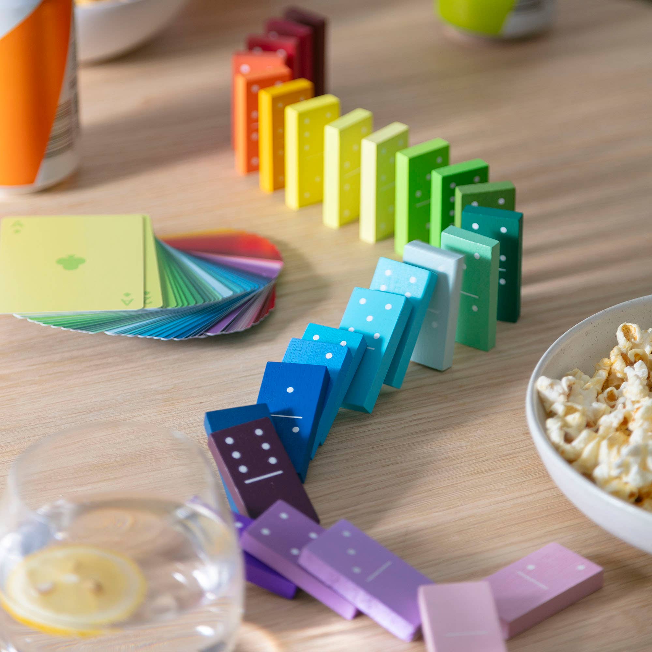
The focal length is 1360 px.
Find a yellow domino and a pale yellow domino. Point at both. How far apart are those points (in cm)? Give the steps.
Yellow domino: at (344, 166), depth ≈ 60.2 cm
Pale yellow domino: at (379, 180), depth ≈ 58.8 cm
Gap across the image ≈ 1.7 cm
Depth gap = 60.2 − 58.8 = 1.4 cm
Straight-line distance = √(gap across the image² + depth gap²) = √(1.7² + 1.4²) = 2.2 cm
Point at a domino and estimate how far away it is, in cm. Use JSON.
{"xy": [367, 577], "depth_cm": 41.6}
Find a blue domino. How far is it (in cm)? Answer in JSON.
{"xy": [418, 302], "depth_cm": 50.6}
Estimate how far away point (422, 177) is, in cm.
57.6
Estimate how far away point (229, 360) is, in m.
0.524
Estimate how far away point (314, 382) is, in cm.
47.7
